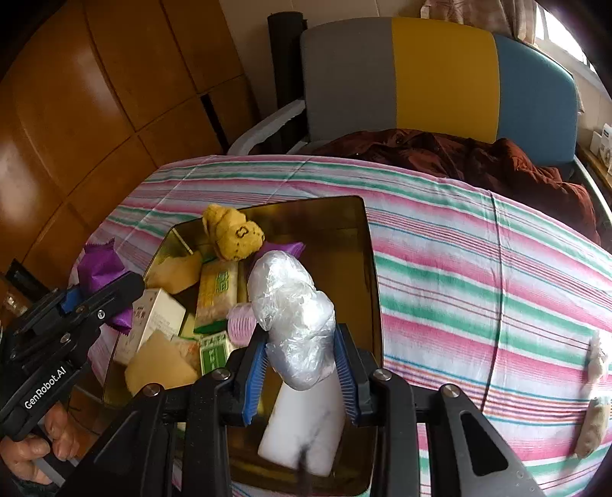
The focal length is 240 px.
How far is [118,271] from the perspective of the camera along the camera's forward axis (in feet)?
0.379

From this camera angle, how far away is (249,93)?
109.8cm

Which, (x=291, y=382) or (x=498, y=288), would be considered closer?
(x=291, y=382)

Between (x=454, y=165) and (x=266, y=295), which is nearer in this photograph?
(x=266, y=295)

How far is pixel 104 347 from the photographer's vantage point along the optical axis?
27.1 cm

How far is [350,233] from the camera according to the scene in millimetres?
280

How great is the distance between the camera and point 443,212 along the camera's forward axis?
27.5 cm

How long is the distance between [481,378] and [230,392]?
21.5 cm

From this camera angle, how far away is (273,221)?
0.962ft

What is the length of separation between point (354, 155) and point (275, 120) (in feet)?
1.191

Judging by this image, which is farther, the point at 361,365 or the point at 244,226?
the point at 244,226

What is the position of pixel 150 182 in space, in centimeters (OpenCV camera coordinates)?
(-49.6, -28.0, 62.8)

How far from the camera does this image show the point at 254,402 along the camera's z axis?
75 mm

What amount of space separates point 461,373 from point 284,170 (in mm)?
422

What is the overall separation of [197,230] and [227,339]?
185 millimetres

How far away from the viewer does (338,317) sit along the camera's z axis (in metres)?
0.226

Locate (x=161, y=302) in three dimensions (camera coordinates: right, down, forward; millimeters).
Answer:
(-157, 40, 231)

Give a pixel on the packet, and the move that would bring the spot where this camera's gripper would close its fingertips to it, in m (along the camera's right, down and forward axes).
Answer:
(101,268), offset (-0.119, -0.036, -0.026)
